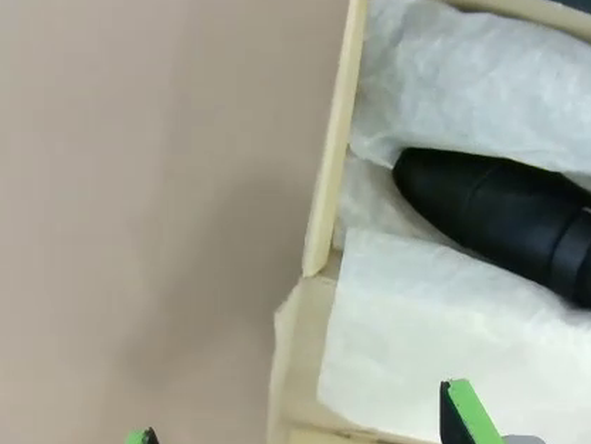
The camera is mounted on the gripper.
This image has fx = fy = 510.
1. In terms of distance to the camera, which is greater: the spot at pixel x=121, y=355 or the spot at pixel x=403, y=257?
The spot at pixel x=121, y=355.
2. Which is the more faraway one, the spot at pixel x=213, y=102 or the spot at pixel x=529, y=214?
The spot at pixel x=213, y=102.
3. Less than 860 millimeters between the lens and the spot at pixel x=366, y=246? Write 1 for yes and 0 for no.
1
4. need distance the spot at pixel x=121, y=355 to the spot at pixel x=403, y=257
Roughly 300 millimeters.
5. Is the spot at pixel x=87, y=78 more than 600 millimeters from where the picture was taken? Write 1 for yes and 0 for no.
0
6. Work out how far the spot at pixel x=299, y=152 is from the camera's viewpoint.
Roughly 435 millimeters.
